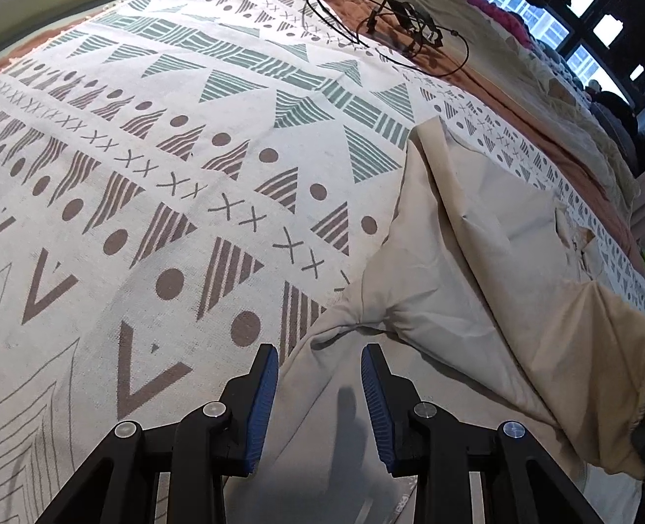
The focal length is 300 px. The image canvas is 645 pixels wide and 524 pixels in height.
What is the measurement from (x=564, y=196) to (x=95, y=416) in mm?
771

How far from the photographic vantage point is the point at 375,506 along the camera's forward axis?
0.116 m

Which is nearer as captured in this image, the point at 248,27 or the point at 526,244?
the point at 526,244

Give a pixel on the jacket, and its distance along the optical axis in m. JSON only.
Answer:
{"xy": [463, 252], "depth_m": 0.228}

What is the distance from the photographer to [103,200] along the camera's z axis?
149mm

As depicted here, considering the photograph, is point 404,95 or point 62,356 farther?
point 404,95

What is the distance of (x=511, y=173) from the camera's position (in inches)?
16.60

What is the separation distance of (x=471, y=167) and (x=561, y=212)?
0.200m

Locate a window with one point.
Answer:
[610, 30]

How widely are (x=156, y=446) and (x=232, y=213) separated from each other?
140 mm

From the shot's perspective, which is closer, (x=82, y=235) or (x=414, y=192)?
(x=82, y=235)

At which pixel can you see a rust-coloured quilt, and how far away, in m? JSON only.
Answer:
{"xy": [521, 118], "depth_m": 0.576}

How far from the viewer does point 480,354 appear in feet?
0.606

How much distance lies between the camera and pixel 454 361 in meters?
0.170

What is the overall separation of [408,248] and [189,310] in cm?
14.1

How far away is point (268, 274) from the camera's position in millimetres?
165

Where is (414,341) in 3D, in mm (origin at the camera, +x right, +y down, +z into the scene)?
(54, 46, 166)

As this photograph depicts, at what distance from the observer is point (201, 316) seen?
140 mm

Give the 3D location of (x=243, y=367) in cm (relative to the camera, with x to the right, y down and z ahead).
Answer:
(-3.8, 5.0, 13.6)

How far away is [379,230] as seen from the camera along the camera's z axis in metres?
0.228
